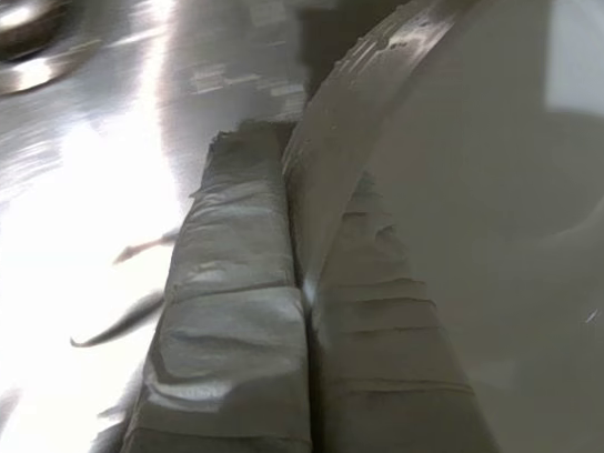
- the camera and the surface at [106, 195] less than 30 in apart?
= Yes
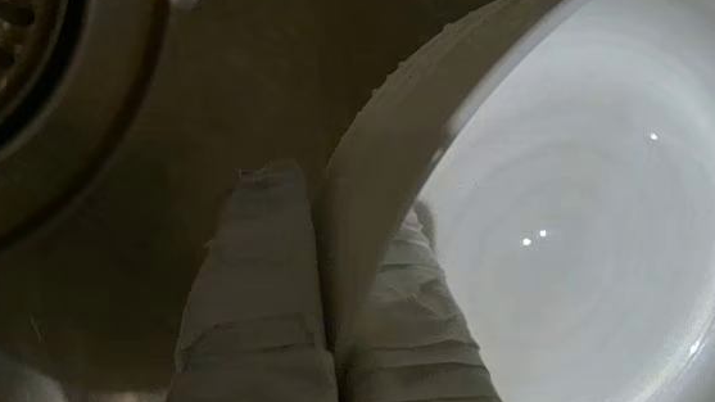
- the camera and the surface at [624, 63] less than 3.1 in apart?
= No
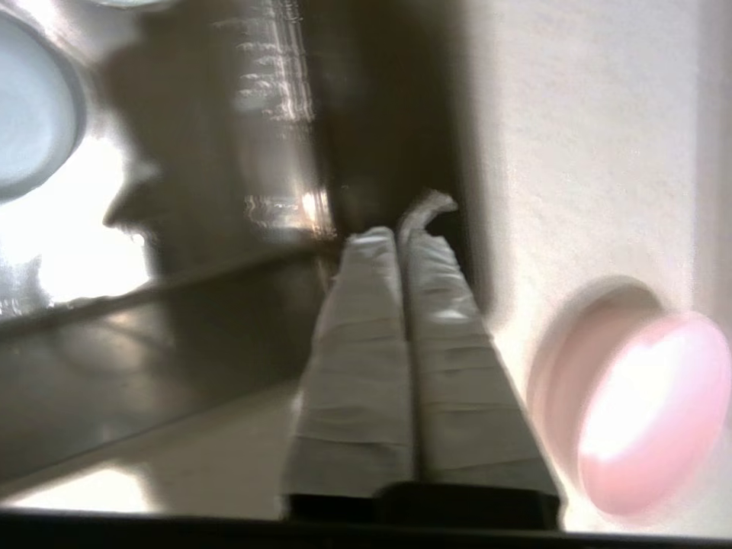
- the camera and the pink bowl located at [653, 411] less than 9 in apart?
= No
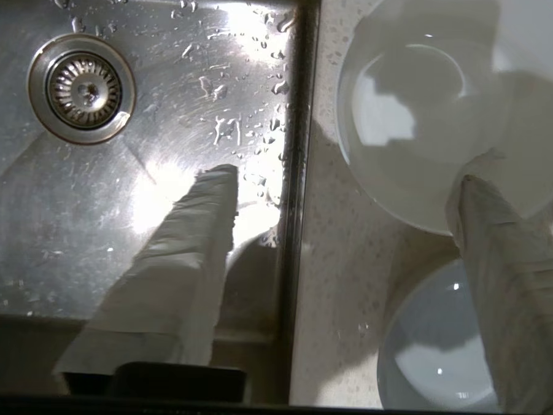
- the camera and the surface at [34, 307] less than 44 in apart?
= Yes
